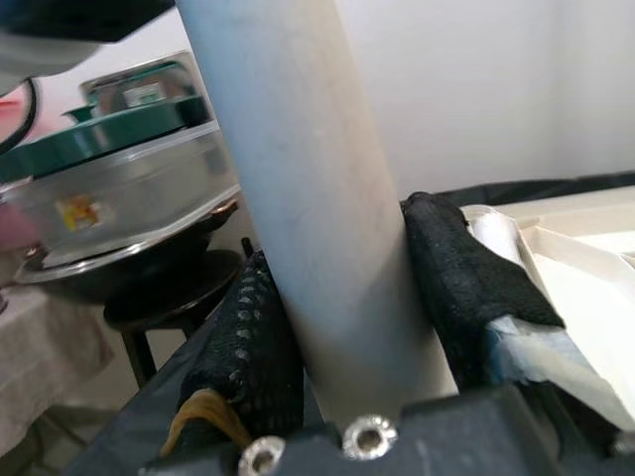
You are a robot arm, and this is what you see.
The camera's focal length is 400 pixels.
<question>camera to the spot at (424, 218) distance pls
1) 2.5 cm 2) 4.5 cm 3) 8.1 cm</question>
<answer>3</answer>
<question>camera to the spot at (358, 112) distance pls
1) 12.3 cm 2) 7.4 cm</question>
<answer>2</answer>
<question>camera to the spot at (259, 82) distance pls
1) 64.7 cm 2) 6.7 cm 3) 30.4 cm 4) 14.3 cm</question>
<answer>2</answer>
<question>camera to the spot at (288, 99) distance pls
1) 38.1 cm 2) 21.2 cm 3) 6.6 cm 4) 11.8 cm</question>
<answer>3</answer>
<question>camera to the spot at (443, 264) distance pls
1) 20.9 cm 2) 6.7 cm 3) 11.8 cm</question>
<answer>2</answer>
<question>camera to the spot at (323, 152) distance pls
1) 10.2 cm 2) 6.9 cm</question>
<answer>2</answer>
